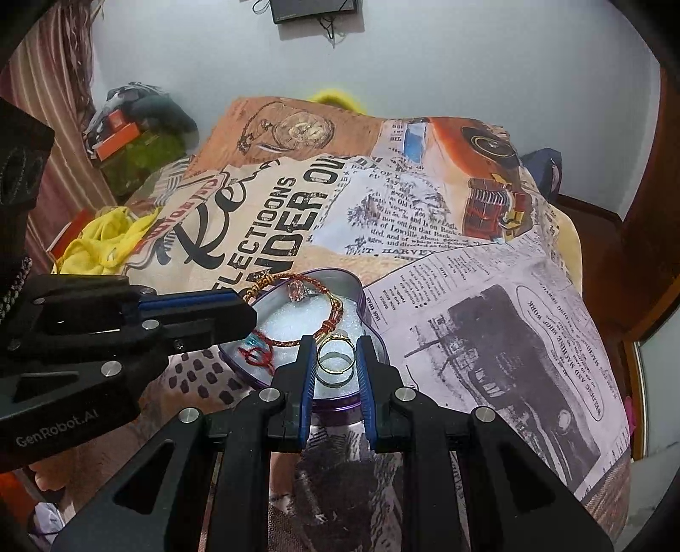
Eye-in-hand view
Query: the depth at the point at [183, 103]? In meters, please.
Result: 1.172 meters, roughly.
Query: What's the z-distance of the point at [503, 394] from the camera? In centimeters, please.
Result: Somewhere near 12.4 centimeters.
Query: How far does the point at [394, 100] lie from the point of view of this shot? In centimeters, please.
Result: I'd say 103.9 centimeters.
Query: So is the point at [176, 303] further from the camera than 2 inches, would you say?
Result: yes
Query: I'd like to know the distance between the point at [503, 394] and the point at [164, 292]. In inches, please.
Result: approx 11.5 inches
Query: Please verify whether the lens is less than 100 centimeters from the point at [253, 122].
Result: yes
